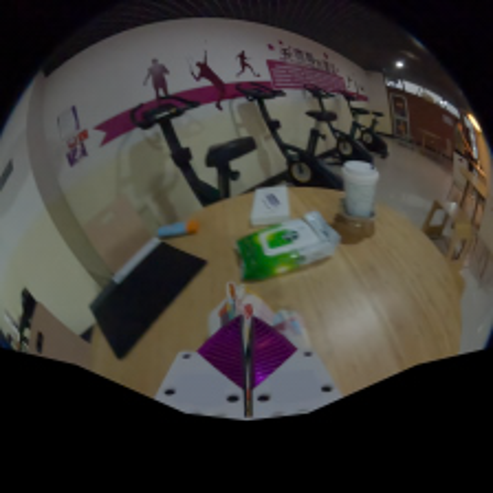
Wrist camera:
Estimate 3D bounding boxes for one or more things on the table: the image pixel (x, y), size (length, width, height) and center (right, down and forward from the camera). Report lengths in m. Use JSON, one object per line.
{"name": "green wet wipes package", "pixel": [289, 245], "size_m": [0.208, 0.108, 0.046], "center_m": [0.086, 0.002, 0.409]}

